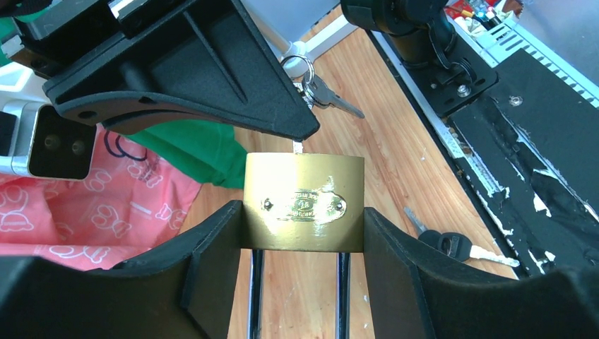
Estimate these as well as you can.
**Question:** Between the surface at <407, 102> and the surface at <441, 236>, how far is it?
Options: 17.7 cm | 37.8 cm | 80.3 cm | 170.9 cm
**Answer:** 17.7 cm

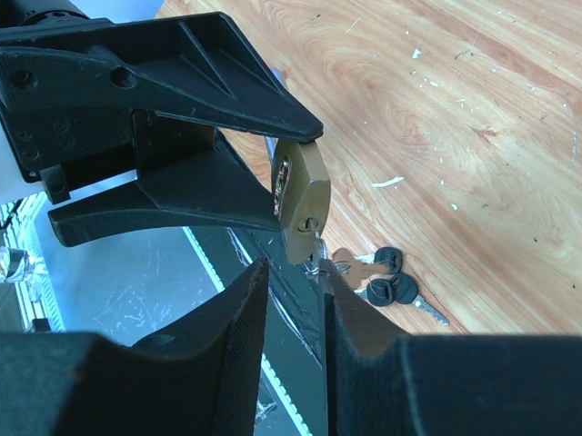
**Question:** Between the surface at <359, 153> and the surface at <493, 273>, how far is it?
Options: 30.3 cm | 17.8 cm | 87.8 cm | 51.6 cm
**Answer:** 17.8 cm

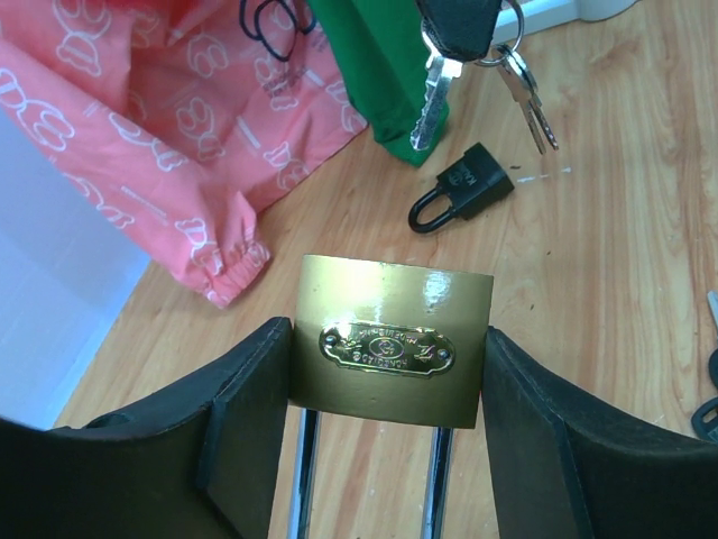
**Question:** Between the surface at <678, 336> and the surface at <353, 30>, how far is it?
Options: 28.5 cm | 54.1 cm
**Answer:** 28.5 cm

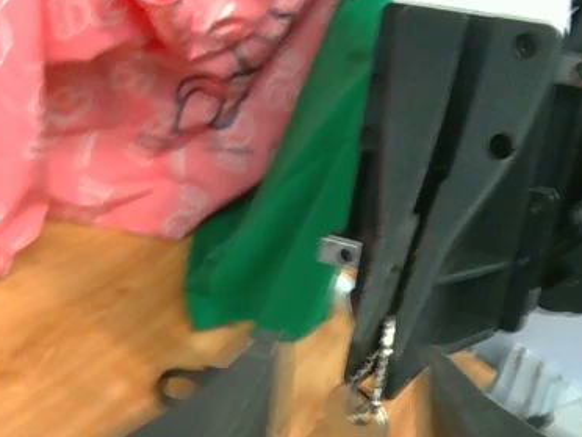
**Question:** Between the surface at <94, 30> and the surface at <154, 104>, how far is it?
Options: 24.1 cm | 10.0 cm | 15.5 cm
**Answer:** 15.5 cm

